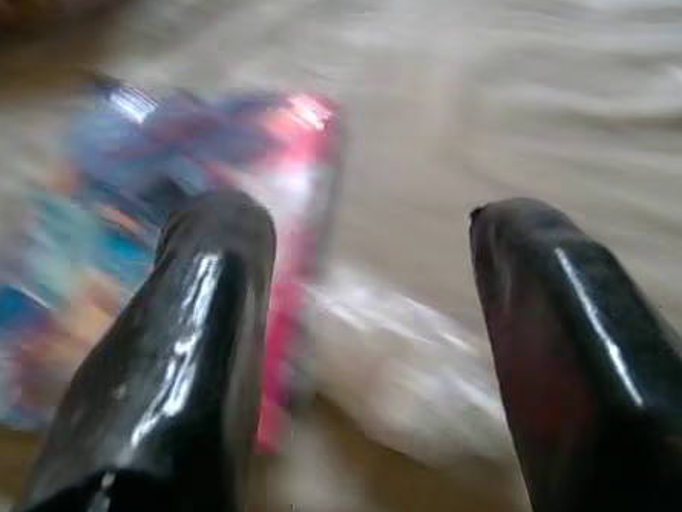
### distance camera the point at [483, 457]
In cm, please. Roughly is fine. Just the number.
23

### Need to know the nearer one: the point at [8, 330] or the point at [146, 187].
point at [8, 330]

### distance from camera to the point at [129, 42]? In cm, please. Roughly is fine. Just the number.
41

### In terms of depth, which comes first from the camera: the point at [580, 242] or the point at [535, 75]?
point at [580, 242]

### Find the depth of the point at [140, 66]. In cm, please. Roughly is fine. Just the number.
39

### how far away is the point at [146, 187] from the point at [140, 66]
In cm, please. Roughly is fine. Just the number.
12

